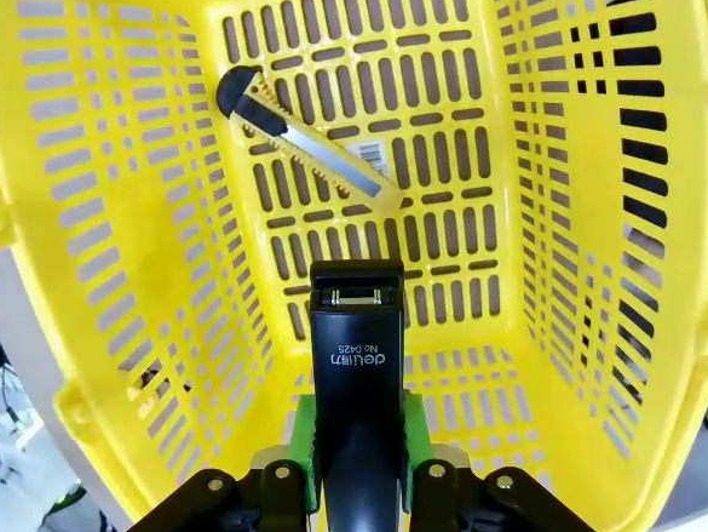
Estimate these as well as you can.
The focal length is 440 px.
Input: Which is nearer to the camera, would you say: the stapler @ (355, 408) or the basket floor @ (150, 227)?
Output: The stapler.
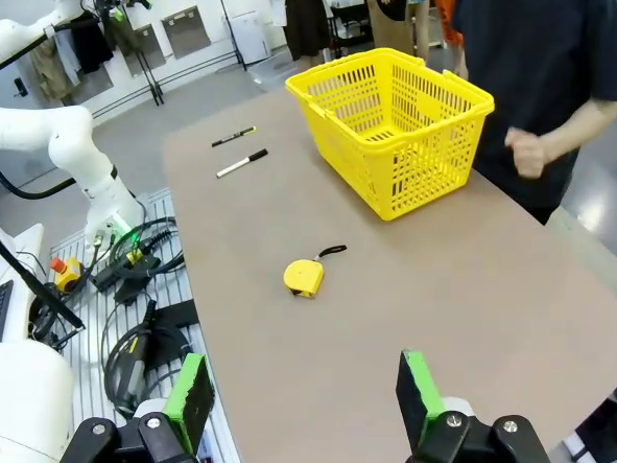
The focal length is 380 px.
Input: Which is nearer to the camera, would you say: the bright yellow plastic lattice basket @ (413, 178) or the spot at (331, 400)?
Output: The spot at (331, 400).
